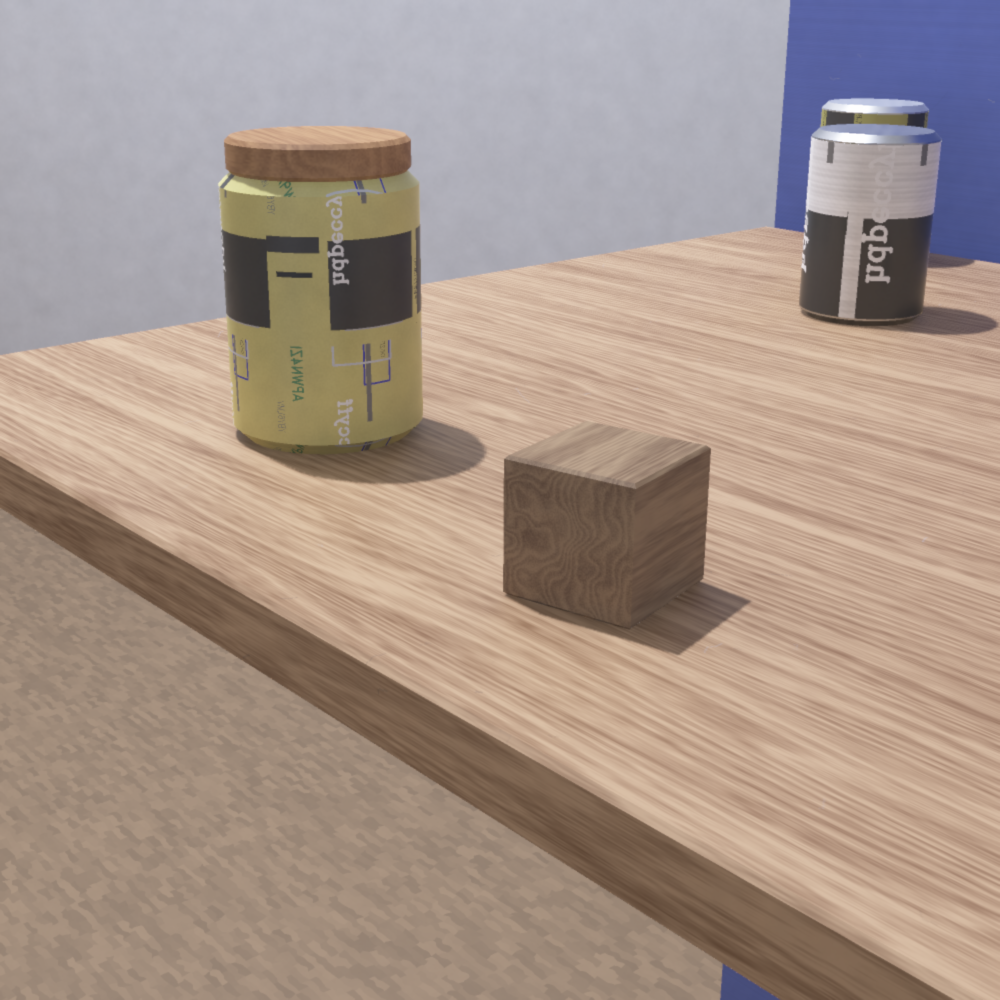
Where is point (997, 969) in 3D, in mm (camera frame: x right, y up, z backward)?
(104, -98, -300)

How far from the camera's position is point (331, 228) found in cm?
58.0

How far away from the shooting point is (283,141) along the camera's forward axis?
0.583 metres

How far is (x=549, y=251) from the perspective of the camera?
3834 mm

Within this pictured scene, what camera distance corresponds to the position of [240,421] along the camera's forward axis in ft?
2.057

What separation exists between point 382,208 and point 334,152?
0.030 m

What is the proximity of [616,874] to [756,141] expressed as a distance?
138.41 inches

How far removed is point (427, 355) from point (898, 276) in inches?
11.13

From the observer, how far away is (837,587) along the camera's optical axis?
19.15 inches

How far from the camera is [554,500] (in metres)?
0.455

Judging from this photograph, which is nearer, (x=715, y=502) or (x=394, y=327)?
(x=715, y=502)

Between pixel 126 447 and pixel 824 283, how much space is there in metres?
0.433

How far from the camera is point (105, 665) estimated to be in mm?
2415

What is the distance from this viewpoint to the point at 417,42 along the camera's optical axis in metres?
3.689

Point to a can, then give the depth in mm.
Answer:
[868, 223], 825 mm

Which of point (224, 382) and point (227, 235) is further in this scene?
point (224, 382)

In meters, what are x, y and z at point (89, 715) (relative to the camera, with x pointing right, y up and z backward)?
(-0.645, -0.338, -2.252)

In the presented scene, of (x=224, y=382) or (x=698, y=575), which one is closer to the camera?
(x=698, y=575)
